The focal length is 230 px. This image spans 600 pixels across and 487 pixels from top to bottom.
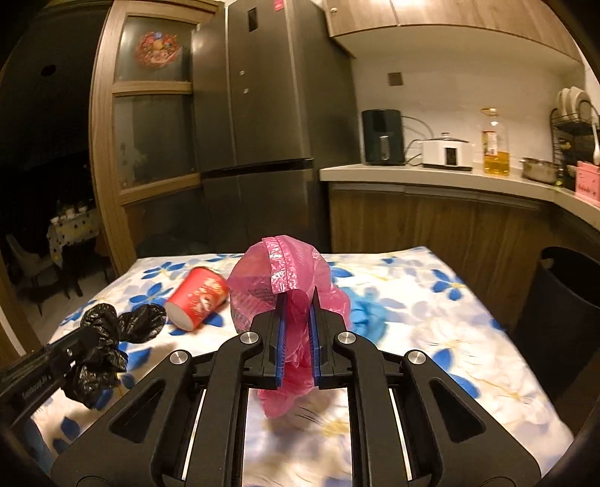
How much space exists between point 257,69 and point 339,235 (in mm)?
826

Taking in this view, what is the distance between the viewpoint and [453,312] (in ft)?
0.874

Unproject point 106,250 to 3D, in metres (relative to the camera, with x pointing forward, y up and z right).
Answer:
(0.890, -0.063, -1.004)

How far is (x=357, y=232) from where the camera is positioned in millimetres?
947

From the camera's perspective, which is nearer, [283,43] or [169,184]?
[283,43]

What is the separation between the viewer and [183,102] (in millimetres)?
1103

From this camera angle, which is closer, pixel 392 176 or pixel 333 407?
pixel 333 407

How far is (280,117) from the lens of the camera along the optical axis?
806mm

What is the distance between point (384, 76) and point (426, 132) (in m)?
0.441

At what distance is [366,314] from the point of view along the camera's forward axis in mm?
236

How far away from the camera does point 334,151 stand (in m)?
1.031

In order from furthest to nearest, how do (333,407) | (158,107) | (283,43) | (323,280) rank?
(158,107) → (283,43) → (333,407) → (323,280)

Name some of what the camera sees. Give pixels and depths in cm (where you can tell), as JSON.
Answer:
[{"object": "black bag", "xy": [109, 330]}, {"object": "fridge", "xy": [262, 112], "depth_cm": 83.8}, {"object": "red paper cup", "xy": [197, 299], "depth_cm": 27.2}, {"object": "counter", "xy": [431, 174], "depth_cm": 68.9}, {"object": "dark round bin", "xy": [558, 318]}, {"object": "pink plastic bag", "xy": [270, 284]}]

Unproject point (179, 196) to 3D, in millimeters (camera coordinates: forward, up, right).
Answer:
(1212, 252, -694)

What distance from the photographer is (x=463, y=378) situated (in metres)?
0.157

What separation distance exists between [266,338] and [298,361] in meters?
0.049

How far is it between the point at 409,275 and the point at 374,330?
0.210 metres

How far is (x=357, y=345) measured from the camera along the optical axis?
0.073m
